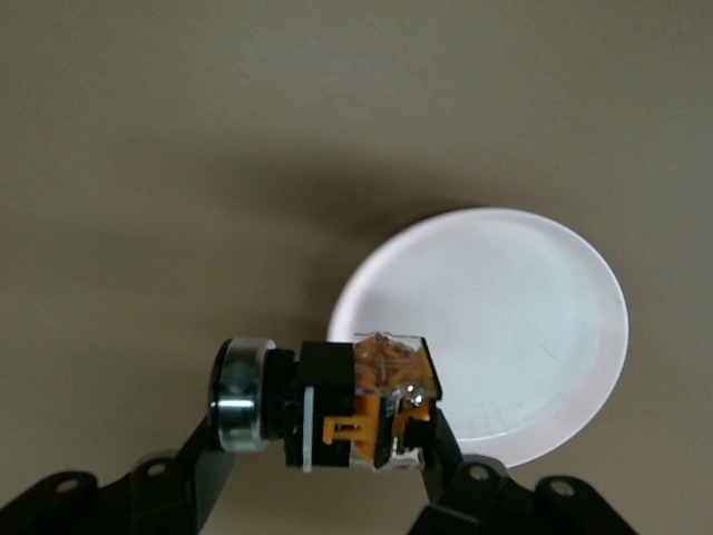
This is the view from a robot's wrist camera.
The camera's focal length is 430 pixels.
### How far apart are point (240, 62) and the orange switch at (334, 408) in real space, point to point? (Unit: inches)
7.7 in

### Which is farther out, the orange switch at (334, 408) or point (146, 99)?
point (146, 99)

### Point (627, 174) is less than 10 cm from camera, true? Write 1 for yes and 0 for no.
0

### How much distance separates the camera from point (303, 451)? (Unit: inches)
4.8 in

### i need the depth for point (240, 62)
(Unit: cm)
23.2 cm

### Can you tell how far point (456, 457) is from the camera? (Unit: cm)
12.1 cm

